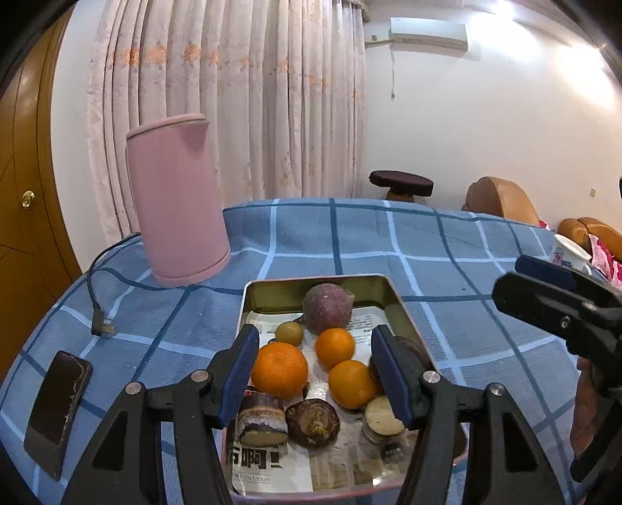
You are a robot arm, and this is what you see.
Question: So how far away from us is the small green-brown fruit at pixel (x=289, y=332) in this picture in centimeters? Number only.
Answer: 21.4

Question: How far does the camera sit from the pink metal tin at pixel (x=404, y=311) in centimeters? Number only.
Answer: 20.4

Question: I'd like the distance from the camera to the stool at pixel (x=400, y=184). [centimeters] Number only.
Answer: 188.9

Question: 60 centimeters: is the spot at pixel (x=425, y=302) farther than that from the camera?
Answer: no

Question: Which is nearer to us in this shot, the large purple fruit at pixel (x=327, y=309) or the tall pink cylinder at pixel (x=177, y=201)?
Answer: large purple fruit

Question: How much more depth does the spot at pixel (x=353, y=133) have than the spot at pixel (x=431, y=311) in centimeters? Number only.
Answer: 179.5

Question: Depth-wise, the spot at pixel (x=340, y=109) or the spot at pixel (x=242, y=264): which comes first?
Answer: spot at pixel (x=242, y=264)

